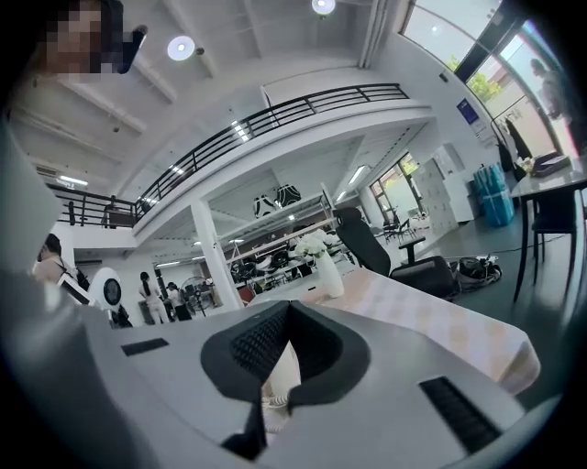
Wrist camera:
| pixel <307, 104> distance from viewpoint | 2.2 m |
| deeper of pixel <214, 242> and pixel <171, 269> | Pixel <171, 269> |
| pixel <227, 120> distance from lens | 3.7 m |
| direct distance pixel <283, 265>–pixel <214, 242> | 1.2 m |
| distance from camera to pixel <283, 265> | 2.0 m |
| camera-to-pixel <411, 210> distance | 3.8 m |
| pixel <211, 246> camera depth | 2.0 m |
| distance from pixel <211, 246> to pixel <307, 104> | 3.2 m |
